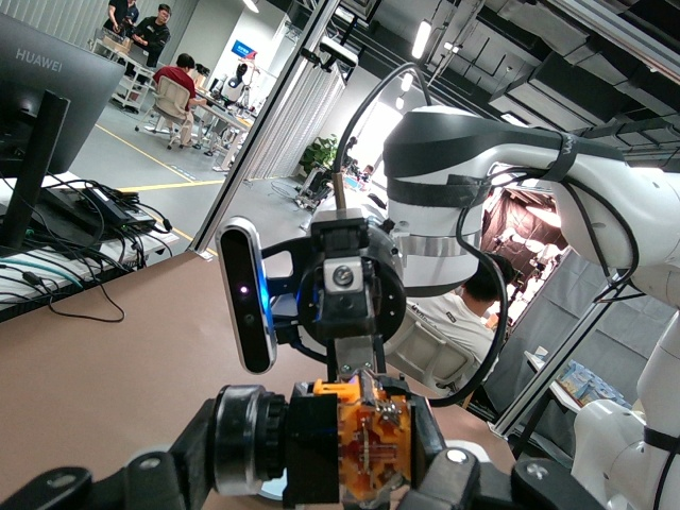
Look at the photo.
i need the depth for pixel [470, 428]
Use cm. 131 cm
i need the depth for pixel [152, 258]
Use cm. 118 cm
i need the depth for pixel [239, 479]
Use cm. 13 cm
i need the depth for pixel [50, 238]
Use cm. 91 cm
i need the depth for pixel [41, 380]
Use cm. 61 cm
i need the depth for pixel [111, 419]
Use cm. 62 cm
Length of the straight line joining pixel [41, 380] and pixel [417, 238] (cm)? 60 cm
